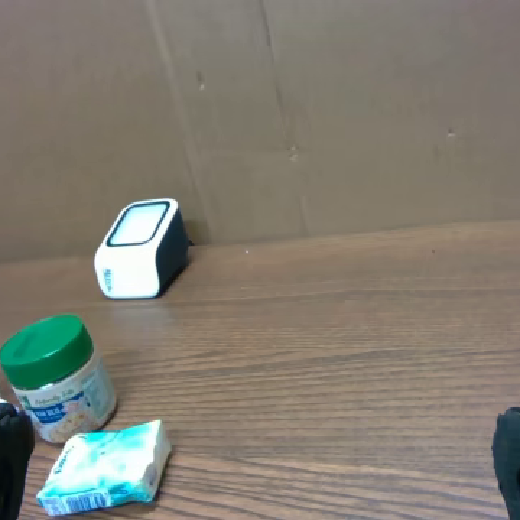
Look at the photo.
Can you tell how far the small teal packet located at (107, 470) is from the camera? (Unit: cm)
30.1 centimeters
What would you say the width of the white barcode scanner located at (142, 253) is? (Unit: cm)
11.1 centimeters
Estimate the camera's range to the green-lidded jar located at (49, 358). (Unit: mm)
343 millimeters
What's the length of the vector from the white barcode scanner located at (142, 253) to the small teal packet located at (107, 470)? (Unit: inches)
11.9 inches
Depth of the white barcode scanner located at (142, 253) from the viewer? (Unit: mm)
563 millimeters
